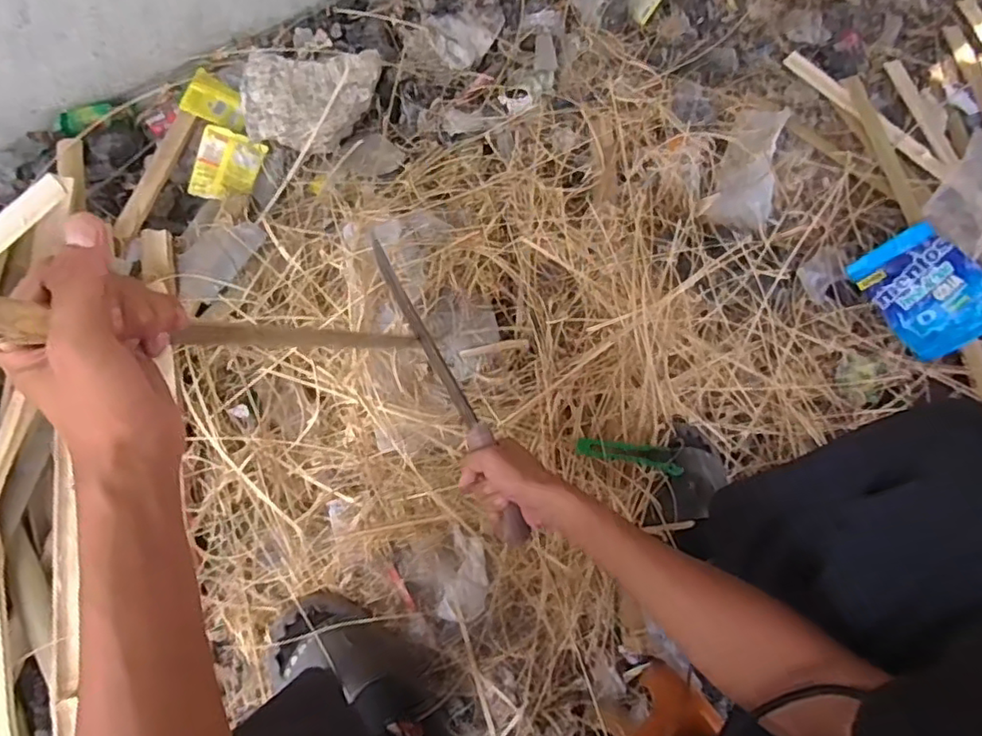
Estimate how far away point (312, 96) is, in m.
0.994
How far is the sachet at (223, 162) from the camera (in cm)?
103.4
